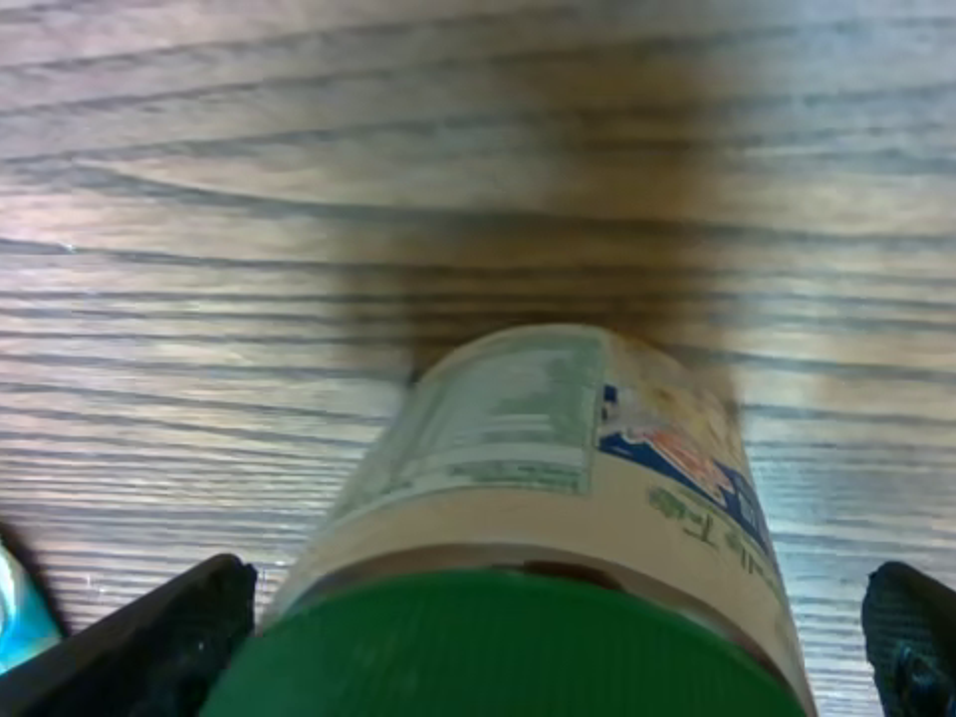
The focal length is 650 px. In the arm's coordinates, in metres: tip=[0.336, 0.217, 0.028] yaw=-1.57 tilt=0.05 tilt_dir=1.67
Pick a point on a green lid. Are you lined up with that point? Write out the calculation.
Green lid: pixel (502, 652)
Where the gripper would land: (584, 463)
Error right in the image ≈ -0.004 m
Error up in the image ≈ 0.027 m, after correcting for the viewing angle (in raw pixels, the point is below the landing spot)
Image right, in the arm's axes = (cos(yaw), sin(yaw)) = (cos(-1.57), sin(-1.57)) = (0.001, -1.000)
Image up, in the arm's axes = (-sin(yaw), cos(yaw)) = (1.000, 0.001)
Move = error right × image right + error up × image up = -0.004 × (0.001, -1.000) + 0.027 × (1.000, 0.001) = (0.027, 0.004) m
Goal = tip + move = (0.336, 0.217) + (0.027, 0.004) = (0.363, 0.221) m
Length of the move = √(0.027² + 0.004²) = 0.027 m
Lined up (within 0.02 m)? 0.027 ≥ 0.02, so no
